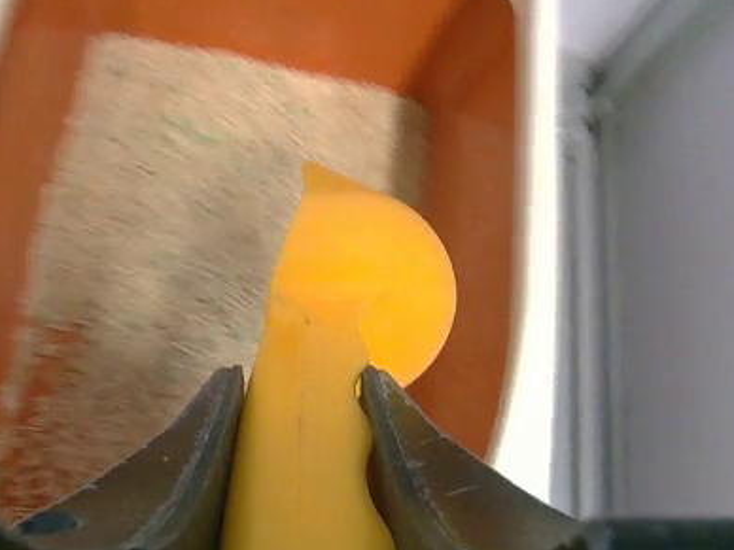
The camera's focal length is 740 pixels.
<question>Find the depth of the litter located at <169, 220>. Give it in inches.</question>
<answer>About 16.1 inches.</answer>
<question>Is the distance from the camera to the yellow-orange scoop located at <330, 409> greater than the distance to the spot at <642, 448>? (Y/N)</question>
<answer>N</answer>
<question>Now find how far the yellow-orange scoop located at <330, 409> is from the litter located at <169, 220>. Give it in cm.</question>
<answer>About 30.8 centimeters.</answer>
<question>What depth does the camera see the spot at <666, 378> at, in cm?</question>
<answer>Around 44.5 centimeters.</answer>
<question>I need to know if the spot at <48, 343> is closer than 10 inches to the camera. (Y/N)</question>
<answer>N</answer>
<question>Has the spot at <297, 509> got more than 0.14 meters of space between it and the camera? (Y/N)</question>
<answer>N</answer>
